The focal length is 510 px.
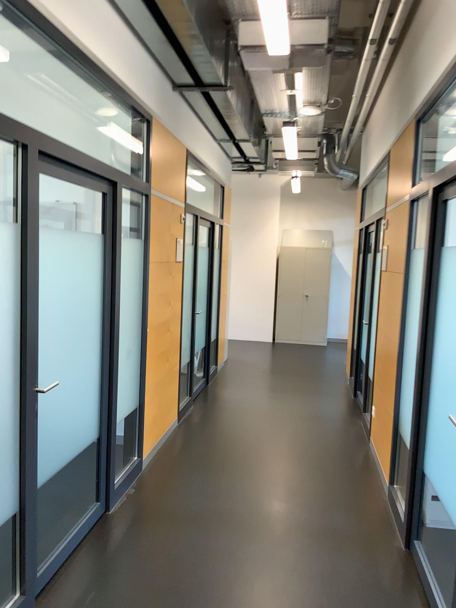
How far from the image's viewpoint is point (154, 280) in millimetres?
4082

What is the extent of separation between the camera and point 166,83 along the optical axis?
4012 millimetres

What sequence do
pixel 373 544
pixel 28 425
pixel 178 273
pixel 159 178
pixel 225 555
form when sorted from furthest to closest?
pixel 178 273, pixel 159 178, pixel 373 544, pixel 225 555, pixel 28 425

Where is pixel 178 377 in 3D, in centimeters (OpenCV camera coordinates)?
(-47, 78, 489)

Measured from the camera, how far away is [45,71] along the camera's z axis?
404 centimetres

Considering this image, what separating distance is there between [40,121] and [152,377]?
222cm

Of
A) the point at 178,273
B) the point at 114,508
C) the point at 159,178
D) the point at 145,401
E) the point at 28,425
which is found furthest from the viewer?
the point at 178,273

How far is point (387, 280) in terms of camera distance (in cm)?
388

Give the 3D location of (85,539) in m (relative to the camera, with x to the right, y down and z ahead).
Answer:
(-0.80, 1.36, 2.85)

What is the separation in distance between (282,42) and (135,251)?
1649 mm

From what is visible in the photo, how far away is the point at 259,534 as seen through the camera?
298cm

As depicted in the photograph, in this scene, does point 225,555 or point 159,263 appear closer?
point 225,555

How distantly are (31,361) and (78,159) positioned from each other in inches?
41.2

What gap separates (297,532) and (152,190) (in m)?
2.68

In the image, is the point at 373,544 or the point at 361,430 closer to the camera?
the point at 373,544

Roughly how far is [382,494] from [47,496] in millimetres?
2227

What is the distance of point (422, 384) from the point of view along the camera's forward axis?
2852 mm

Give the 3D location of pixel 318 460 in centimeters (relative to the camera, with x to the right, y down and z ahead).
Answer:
(74, 132, 409)

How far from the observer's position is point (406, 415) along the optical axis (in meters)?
2.90

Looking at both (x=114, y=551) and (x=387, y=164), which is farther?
(x=387, y=164)

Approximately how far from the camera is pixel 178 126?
4.34 m

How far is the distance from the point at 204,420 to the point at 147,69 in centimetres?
320

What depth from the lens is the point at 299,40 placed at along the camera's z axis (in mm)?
3254
